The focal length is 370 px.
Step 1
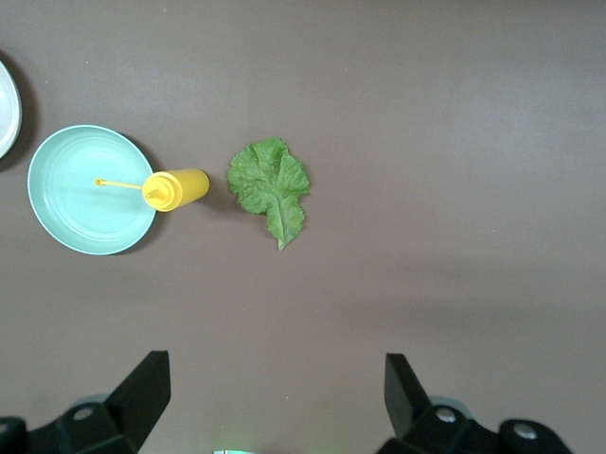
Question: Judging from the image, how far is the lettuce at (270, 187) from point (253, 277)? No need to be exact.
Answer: 15 cm

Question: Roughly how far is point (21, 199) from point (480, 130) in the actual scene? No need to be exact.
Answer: 73 cm

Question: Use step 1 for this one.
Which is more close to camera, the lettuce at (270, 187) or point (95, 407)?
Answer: point (95, 407)

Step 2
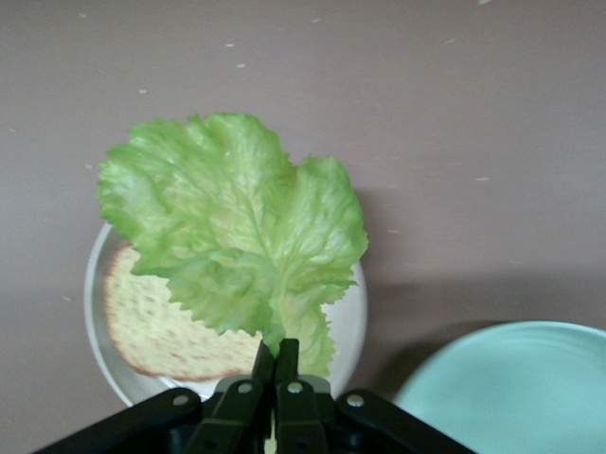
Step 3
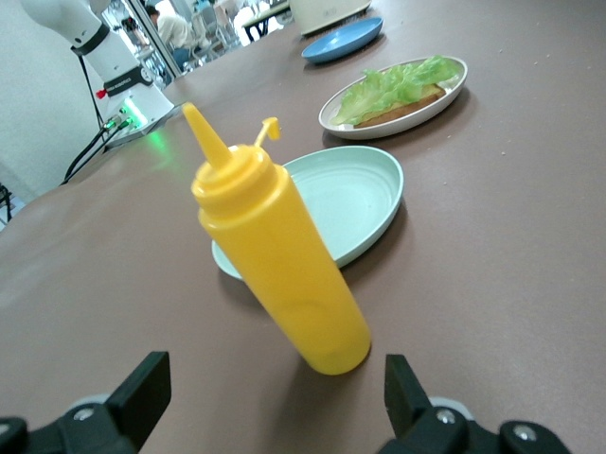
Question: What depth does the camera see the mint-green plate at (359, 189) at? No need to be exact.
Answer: 37 cm

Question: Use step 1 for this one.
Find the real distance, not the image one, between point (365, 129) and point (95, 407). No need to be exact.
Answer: 51 cm

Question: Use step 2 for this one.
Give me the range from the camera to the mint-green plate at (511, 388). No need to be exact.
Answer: 24 cm

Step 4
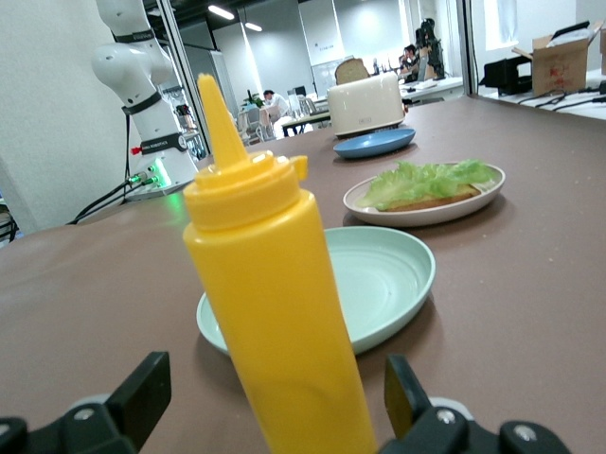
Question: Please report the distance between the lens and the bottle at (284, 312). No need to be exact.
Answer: 11 cm

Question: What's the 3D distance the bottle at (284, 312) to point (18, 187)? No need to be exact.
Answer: 111 cm

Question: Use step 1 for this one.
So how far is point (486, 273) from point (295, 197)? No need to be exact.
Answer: 33 cm

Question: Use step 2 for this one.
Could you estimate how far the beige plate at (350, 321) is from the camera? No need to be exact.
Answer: 24 cm

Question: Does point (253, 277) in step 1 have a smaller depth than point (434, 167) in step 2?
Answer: no

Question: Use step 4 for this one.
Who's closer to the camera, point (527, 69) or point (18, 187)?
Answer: point (18, 187)

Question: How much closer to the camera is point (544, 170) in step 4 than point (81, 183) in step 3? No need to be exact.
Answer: 38 cm

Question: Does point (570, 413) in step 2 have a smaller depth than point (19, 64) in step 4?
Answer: yes

